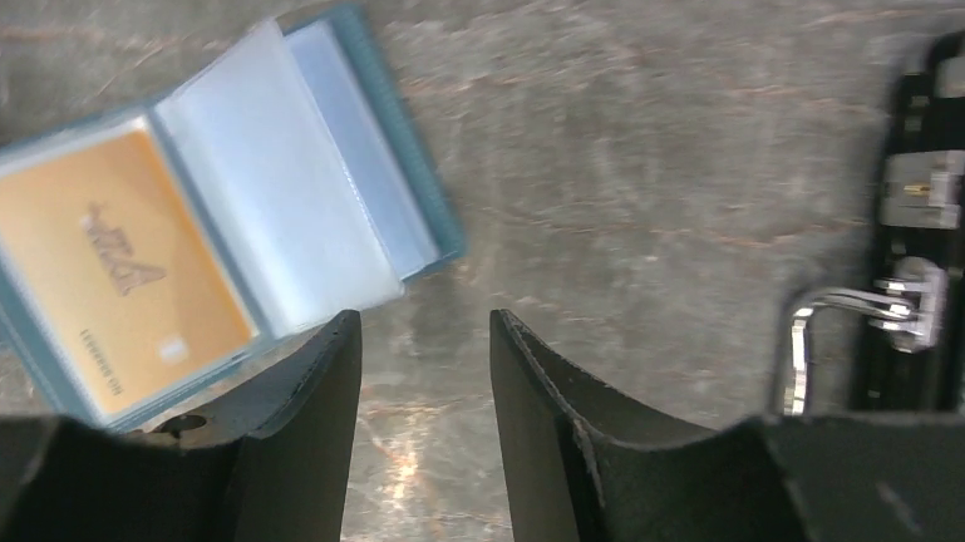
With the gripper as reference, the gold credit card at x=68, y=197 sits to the left.
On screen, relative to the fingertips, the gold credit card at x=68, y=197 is higher.
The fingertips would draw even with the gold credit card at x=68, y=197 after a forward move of 5.4 centimeters.
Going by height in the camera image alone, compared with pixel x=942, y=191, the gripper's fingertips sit lower.
